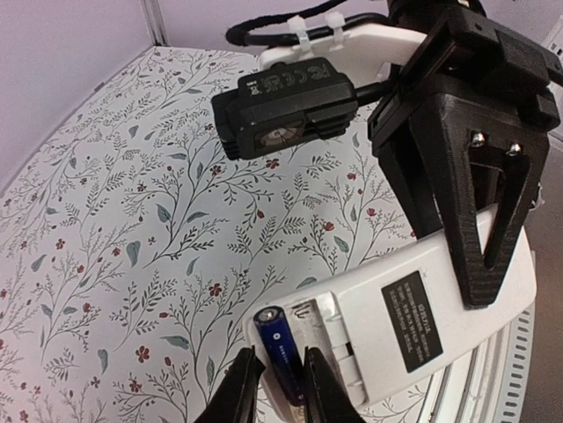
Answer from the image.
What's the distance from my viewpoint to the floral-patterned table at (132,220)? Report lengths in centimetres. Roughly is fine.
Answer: Roughly 35 centimetres.
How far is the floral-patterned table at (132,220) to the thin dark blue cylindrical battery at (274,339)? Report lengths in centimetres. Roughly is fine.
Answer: That's roughly 32 centimetres.
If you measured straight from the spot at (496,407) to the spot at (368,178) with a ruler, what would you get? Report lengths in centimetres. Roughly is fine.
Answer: ~32 centimetres
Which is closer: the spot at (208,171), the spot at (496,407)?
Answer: Pretty sure it's the spot at (496,407).
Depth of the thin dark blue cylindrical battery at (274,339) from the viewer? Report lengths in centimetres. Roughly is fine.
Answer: That's 9 centimetres.
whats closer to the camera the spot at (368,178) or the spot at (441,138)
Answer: It looks like the spot at (441,138) is nearer.
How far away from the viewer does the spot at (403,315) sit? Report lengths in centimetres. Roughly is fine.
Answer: Somewhere near 10 centimetres.
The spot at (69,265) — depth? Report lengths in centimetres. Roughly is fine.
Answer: 32 centimetres.
